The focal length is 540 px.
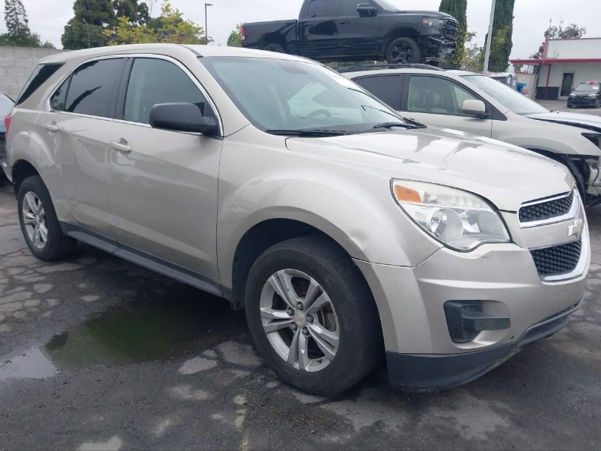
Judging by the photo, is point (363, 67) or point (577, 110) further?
point (577, 110)

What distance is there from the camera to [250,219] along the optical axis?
285 cm

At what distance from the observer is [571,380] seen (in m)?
2.96

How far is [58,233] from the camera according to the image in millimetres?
4649

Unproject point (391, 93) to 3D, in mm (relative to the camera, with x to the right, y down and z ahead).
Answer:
(1189, -1727, 7065)

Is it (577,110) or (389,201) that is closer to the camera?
(389,201)

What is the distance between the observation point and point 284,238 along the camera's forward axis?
3027mm

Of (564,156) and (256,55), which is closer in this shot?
(256,55)

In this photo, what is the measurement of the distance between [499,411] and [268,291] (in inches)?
51.2

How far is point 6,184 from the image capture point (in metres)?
8.79

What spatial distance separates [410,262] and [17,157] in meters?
3.98

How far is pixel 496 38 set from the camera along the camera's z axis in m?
28.8

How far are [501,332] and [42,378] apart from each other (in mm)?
2424

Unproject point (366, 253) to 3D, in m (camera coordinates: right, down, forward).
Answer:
(0.29, 0.12, 2.38)

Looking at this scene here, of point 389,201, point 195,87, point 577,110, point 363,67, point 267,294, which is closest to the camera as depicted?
point 389,201

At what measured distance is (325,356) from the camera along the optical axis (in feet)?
8.83

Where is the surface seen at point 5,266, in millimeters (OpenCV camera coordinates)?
(-2625, 362, 4789)

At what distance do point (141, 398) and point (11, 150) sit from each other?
323cm

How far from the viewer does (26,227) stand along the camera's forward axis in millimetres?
4972

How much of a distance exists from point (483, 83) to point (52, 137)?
5.06 m

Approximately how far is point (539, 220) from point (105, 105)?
3.07m

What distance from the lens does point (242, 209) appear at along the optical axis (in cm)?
289

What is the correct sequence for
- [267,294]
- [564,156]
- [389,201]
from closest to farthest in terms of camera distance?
1. [389,201]
2. [267,294]
3. [564,156]
